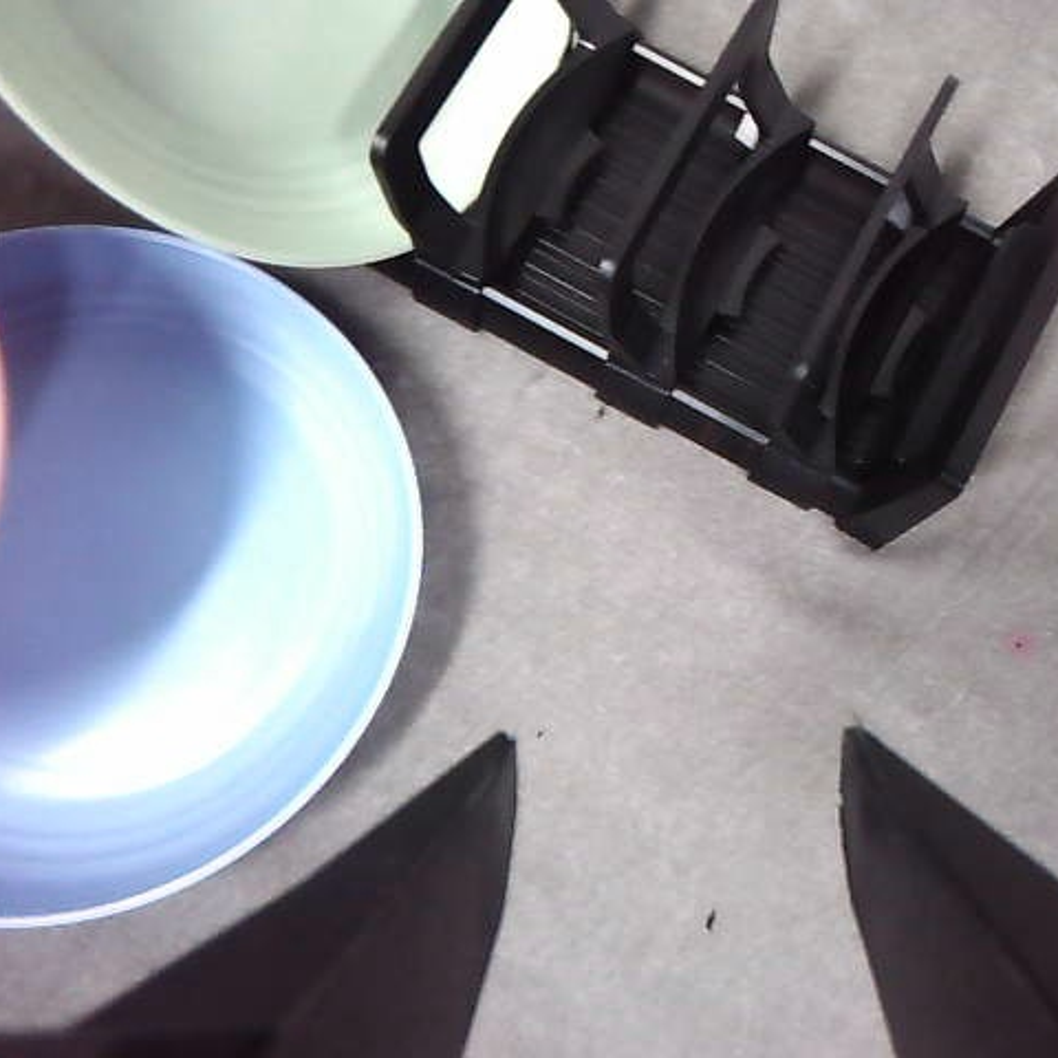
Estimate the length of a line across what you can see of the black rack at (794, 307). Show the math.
Physical size: about 17.9 cm
Edge pixels: (426, 59), (1027, 356)
Size in the image = sqrt((1027 - 426)^2 + (356 - 59)^2) = 670 px
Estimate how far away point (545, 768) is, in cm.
31.0
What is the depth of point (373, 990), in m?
0.079
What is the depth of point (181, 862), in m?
0.270
